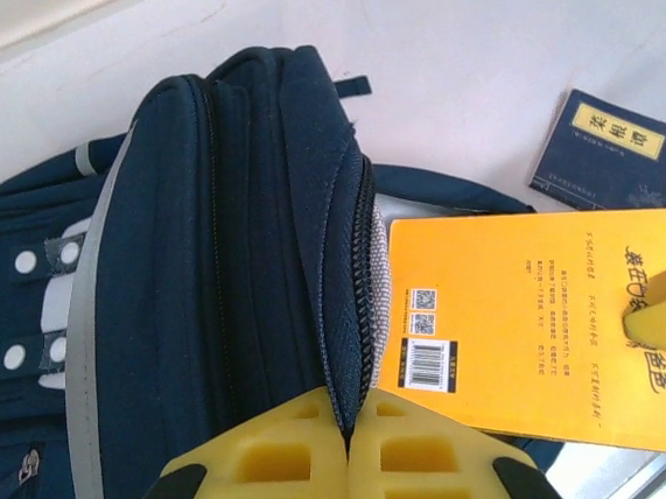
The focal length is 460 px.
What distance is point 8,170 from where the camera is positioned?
47.9cm

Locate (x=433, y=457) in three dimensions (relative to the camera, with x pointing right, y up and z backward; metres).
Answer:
(0.016, -0.033, -0.072)

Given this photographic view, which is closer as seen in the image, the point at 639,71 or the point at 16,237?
the point at 16,237

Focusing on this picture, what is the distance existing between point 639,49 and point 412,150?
1.031 feet

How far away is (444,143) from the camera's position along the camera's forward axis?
48.5 centimetres

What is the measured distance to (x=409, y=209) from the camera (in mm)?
421

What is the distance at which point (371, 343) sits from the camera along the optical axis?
84 millimetres

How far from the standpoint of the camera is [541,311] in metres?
0.299

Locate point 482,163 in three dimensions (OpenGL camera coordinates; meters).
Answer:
(0.157, 0.090, -0.477)

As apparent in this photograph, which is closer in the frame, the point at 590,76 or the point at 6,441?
the point at 6,441

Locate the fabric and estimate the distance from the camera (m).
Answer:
(348, 423), 0.075 m

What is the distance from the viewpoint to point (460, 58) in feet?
1.715

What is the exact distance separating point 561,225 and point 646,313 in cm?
7.8

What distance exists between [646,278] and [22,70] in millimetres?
640

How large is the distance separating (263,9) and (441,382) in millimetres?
475

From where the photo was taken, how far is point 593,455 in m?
0.386

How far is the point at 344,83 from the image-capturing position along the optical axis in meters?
0.509

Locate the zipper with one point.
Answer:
(363, 272)

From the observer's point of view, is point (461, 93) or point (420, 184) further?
point (461, 93)
